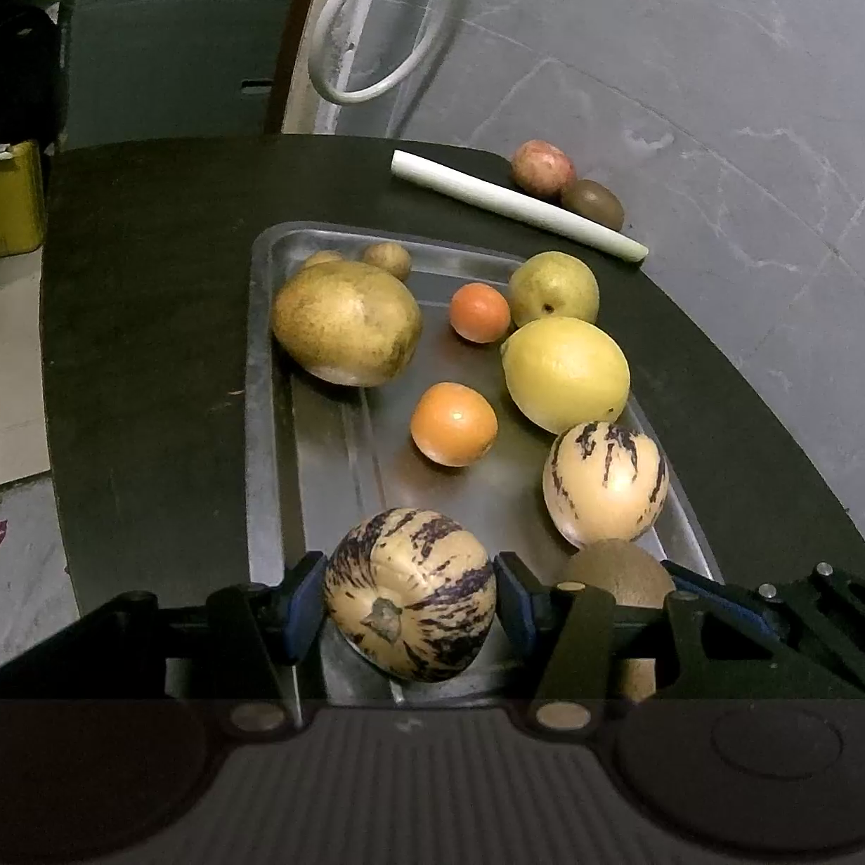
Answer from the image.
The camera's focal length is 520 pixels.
In the image, does the striped melon near (410, 593) appear up or down from the reddish fruit near (541, 166)?

Down

Which way must the striped melon near (410, 593) move to reach the pear near (554, 289), left or right?

Right

Based on the image, is the big russet fruit near (346, 322) more than 10 cm across? (Y/N)

N

Find the reddish fruit near (541, 166) in the image. Is the metal tray near (265, 402) to the right or left of it?

Left

Relative to where the pear near (554, 289) is, is the reddish fruit near (541, 166) farther from the lens or closer to it?

Farther

Camera-relative depth: does the metal tray near (265, 402) move closer or farther to get to the white tube near (515, 202)?

Farther

